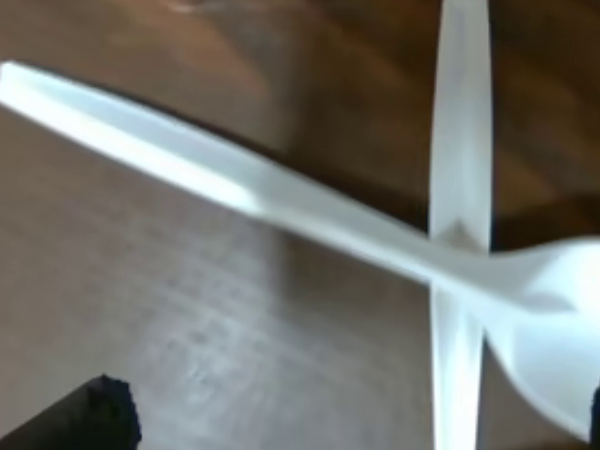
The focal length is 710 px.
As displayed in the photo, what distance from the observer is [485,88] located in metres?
0.131

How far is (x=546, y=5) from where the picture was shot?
0.418 ft

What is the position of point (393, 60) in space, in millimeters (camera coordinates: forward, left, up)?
(134, -18, 32)

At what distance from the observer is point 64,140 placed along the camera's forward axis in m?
0.148

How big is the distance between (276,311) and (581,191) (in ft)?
0.215

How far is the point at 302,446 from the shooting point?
0.503ft

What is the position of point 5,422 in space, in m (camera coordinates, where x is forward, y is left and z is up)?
(0.163, 0.064, -0.043)

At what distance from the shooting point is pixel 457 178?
0.134m

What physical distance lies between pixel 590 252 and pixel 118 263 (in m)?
0.094

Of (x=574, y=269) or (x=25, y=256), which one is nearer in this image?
(x=574, y=269)

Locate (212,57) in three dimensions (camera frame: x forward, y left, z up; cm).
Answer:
(13.9, 1.7, 3.3)

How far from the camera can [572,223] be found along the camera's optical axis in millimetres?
135

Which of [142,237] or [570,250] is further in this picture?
[142,237]

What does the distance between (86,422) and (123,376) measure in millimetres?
74

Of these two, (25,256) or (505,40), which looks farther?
(25,256)

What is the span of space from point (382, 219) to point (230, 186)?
3.1cm

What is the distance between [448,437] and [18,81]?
0.113 meters

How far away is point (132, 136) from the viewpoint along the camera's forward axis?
144 millimetres

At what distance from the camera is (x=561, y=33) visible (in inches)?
5.04

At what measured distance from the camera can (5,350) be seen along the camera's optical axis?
0.160m
